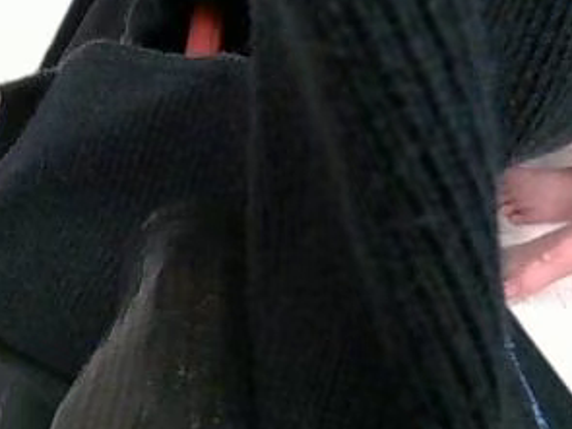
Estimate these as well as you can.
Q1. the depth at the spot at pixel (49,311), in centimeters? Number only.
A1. 11.1

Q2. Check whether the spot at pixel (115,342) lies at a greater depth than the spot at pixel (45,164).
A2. No.

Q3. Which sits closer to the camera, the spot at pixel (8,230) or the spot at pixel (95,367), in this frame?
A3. spot at pixel (95,367)

